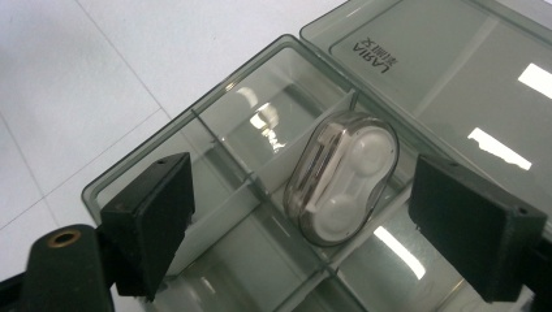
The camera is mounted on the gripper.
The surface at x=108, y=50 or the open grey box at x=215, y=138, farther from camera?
surface at x=108, y=50
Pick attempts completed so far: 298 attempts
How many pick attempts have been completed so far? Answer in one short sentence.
So far, 298 attempts have been completed.
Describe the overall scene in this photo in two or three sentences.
A translucent grey-green plastic box with dividers lies open on a pale surface, its lid folded back to the right. A small clear, rounded case with two white circular parts rests inside it. Two dark gripper fingers reach in from the left and right.
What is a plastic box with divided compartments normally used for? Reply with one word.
Storage
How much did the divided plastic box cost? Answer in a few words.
Can't tell from the photo.
